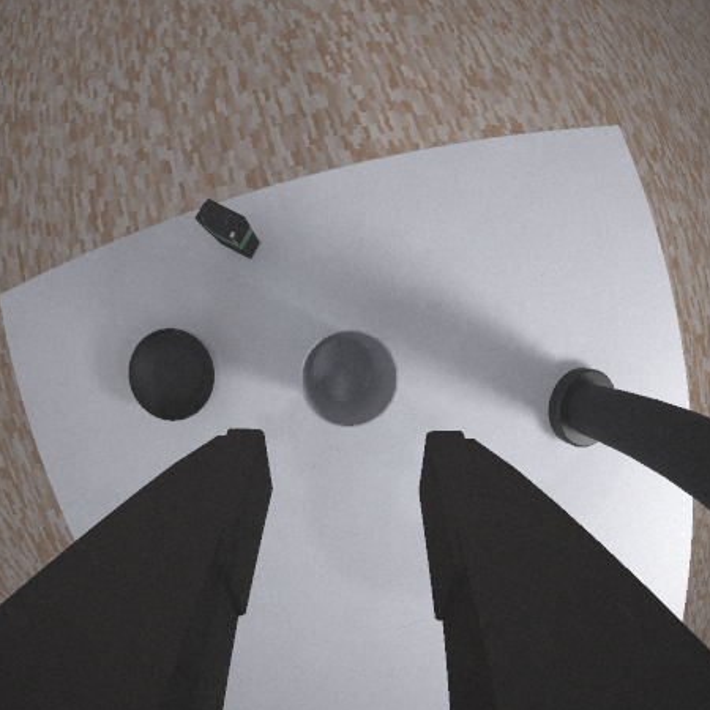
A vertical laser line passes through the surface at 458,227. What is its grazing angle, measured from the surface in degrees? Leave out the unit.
90
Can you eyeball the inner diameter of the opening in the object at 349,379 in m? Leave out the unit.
0.07
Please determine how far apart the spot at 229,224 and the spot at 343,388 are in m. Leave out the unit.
0.19
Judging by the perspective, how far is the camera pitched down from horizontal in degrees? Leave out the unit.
84
